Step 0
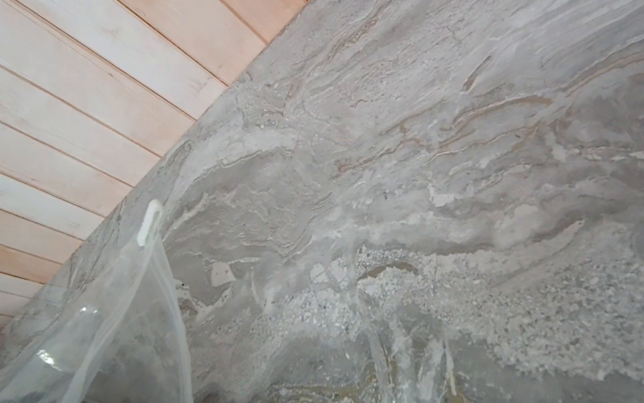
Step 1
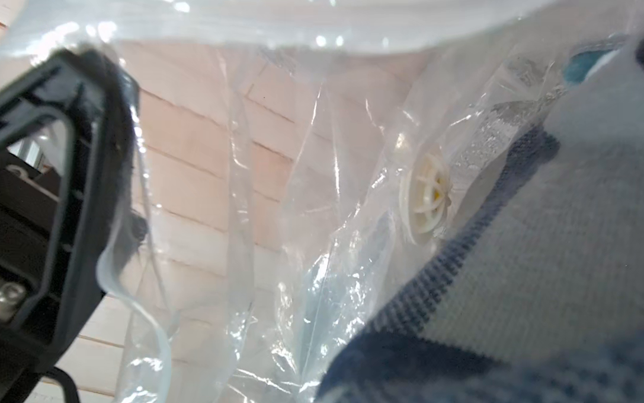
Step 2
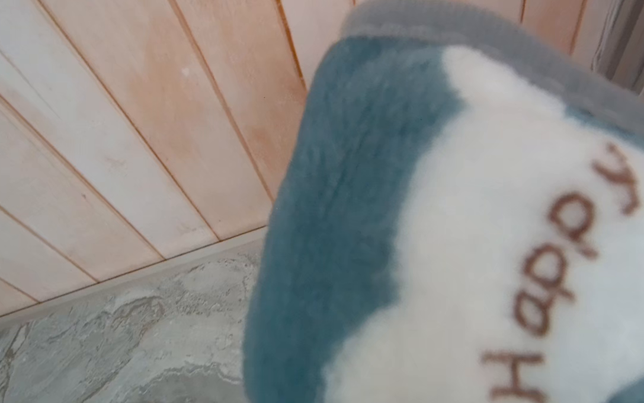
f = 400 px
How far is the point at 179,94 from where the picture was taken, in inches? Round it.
12
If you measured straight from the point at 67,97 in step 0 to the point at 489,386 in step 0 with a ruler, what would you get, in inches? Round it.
21
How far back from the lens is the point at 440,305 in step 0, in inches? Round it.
8
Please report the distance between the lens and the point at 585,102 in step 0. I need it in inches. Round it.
7
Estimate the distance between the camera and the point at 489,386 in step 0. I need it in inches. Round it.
6
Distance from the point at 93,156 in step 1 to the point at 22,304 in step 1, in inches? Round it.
2
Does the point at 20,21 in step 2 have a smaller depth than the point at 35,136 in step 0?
Yes.
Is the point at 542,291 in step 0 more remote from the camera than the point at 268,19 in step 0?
No.
